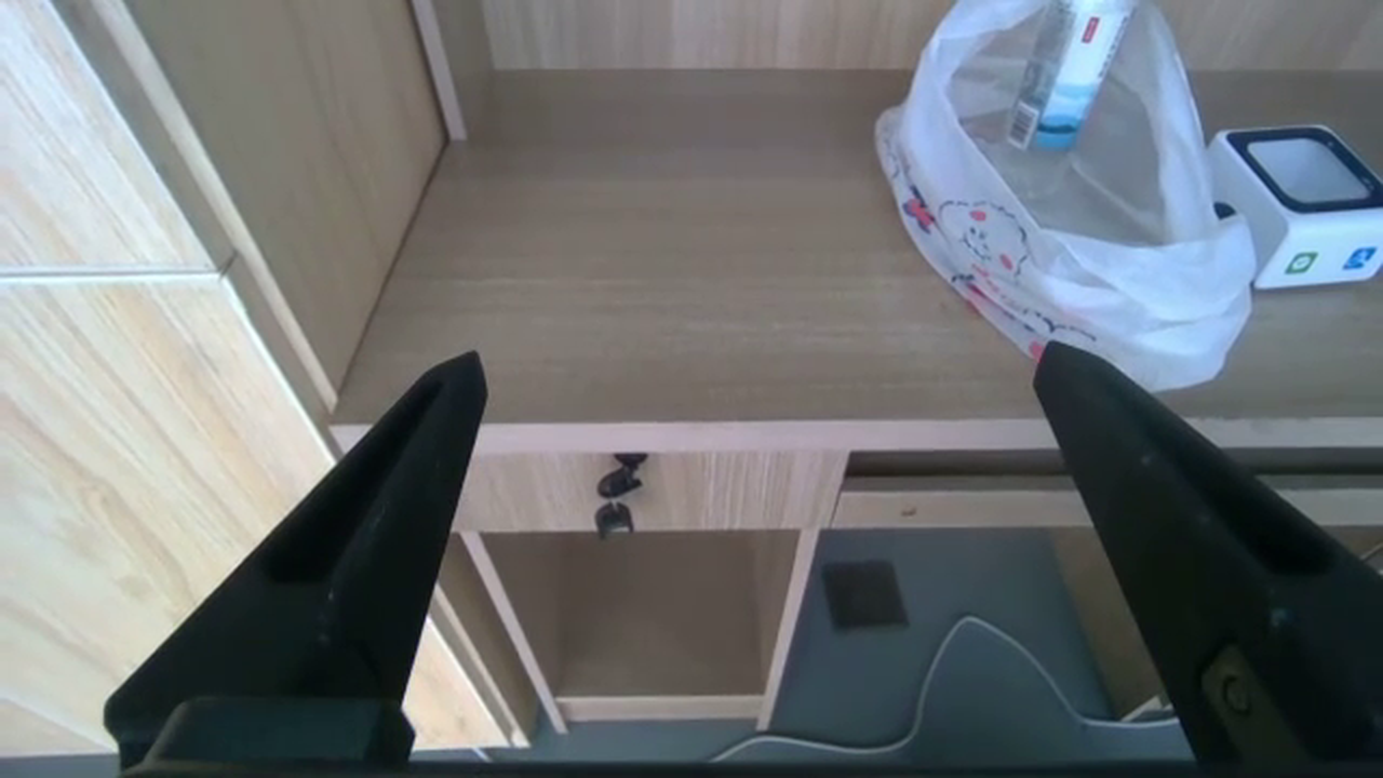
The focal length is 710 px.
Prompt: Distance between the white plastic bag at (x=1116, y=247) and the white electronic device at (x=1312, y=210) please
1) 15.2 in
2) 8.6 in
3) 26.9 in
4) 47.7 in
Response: 2

